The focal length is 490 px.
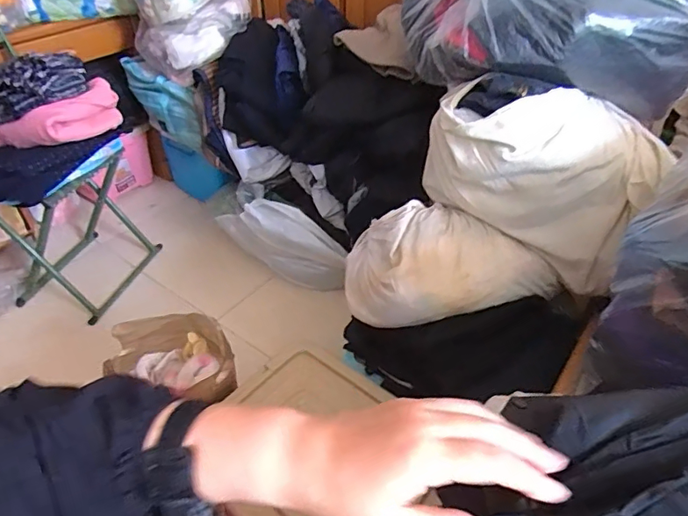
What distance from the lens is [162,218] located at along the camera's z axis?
5.930 ft

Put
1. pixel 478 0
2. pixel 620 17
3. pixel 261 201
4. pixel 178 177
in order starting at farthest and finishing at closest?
pixel 178 177
pixel 261 201
pixel 478 0
pixel 620 17

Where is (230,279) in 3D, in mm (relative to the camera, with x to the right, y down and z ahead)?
(-374, 70, 1579)

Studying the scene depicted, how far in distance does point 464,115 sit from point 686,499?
2.169 feet

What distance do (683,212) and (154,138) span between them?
1.718 metres

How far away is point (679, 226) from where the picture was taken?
0.598 meters

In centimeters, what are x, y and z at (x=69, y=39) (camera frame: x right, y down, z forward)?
(-86.8, -69.0, 149.5)

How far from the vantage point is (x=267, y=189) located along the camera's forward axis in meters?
1.565

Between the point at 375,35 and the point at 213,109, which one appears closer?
the point at 375,35

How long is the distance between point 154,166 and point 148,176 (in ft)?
0.204

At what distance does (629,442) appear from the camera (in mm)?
340

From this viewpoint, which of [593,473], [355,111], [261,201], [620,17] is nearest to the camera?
[593,473]

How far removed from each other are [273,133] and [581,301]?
900 mm

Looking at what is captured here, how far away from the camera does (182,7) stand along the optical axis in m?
1.391

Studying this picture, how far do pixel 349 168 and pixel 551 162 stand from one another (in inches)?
26.19

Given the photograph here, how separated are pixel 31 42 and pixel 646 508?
5.787ft

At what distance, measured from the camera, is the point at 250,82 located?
1374mm

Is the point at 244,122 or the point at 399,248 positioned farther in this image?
the point at 244,122

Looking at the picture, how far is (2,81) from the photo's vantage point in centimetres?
110.0

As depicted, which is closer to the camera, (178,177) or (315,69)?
(315,69)

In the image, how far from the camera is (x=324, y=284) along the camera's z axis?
1.484 metres

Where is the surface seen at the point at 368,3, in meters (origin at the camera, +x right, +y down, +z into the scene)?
(0.083, -0.902, 1.741)

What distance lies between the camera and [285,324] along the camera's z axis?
4.834 feet
